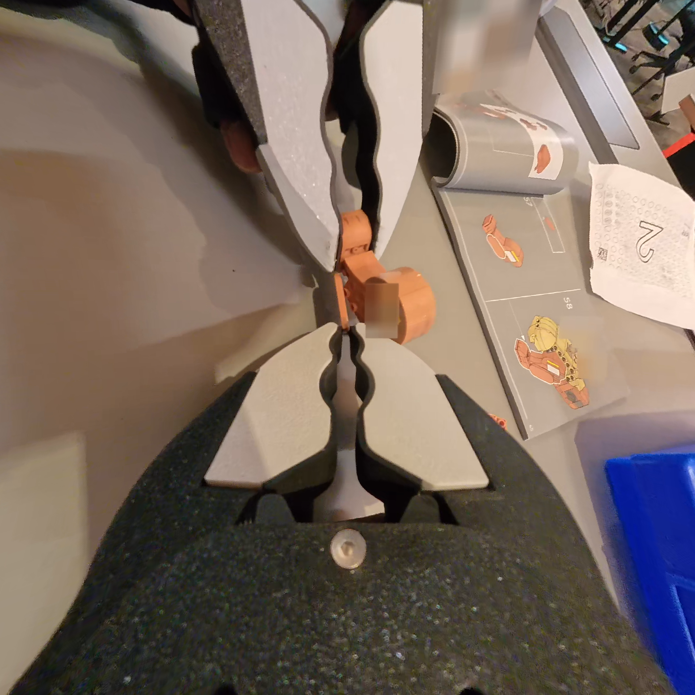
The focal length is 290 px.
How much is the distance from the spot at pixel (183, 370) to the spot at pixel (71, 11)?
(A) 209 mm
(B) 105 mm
(A)

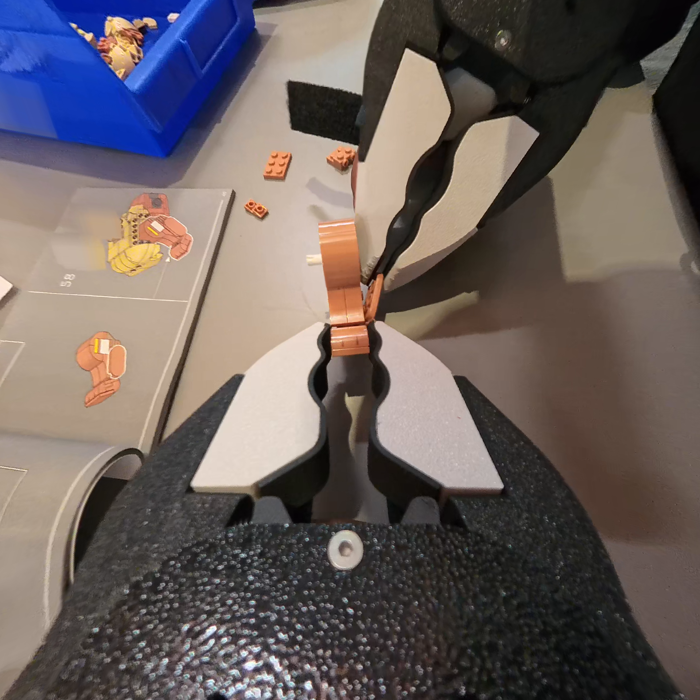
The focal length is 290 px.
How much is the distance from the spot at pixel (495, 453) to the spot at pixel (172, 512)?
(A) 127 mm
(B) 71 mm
(B)

